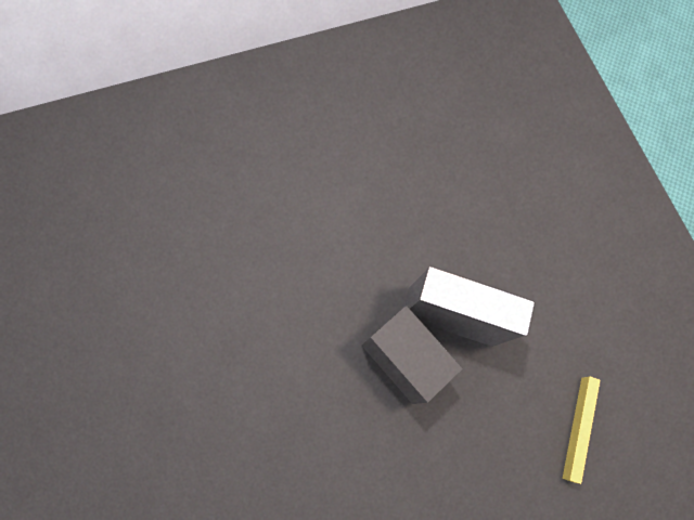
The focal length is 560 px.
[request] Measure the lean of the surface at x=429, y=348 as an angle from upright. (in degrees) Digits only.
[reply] 90
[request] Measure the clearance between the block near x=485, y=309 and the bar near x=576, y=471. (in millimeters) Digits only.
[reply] 131
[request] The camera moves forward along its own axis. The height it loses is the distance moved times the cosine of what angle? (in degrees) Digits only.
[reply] 17
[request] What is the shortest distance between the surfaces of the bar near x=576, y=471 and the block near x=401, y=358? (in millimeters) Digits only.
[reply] 184
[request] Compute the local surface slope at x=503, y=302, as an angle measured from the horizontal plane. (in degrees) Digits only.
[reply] 0
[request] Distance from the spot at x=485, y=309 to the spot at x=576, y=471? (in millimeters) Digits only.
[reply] 251
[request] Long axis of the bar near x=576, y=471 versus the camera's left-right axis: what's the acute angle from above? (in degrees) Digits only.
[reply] 72
